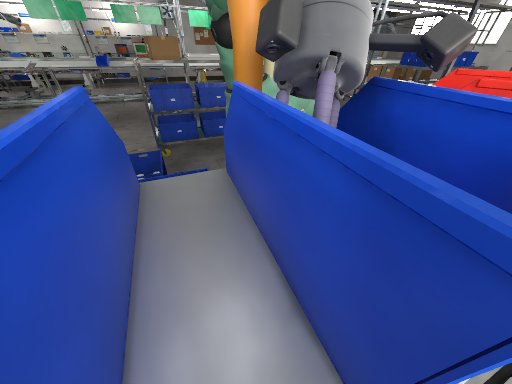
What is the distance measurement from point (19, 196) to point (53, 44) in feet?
32.991

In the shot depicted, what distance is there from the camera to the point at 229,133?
0.673 feet

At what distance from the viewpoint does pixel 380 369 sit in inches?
2.88

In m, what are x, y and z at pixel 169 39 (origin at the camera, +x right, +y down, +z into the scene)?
(-0.935, -1.648, 2.177)

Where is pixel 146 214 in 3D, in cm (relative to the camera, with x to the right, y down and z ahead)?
(-10.5, 2.2, 19.3)

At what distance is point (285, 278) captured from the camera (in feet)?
0.468

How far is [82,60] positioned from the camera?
3252mm

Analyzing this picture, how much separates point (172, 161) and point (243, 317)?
9.509 feet

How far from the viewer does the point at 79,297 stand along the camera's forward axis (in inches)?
3.14

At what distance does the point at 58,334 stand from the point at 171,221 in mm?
123

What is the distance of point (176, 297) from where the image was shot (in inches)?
5.17

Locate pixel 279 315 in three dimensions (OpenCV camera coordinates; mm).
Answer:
(14, 76, 124)

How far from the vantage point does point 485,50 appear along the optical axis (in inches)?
303.26

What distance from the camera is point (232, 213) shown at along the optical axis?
0.197 meters

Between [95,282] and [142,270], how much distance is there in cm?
5.5

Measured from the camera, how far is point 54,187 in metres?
0.079

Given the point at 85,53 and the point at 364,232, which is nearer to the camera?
the point at 364,232

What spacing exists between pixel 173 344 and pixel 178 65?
4392 mm

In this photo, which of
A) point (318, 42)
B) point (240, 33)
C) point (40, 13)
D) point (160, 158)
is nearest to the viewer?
point (318, 42)

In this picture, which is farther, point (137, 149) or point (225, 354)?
point (137, 149)

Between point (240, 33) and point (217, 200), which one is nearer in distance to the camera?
point (217, 200)

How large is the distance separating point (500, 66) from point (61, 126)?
41.312ft

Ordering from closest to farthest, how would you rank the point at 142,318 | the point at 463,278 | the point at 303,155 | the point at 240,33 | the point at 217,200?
the point at 463,278, the point at 303,155, the point at 142,318, the point at 217,200, the point at 240,33
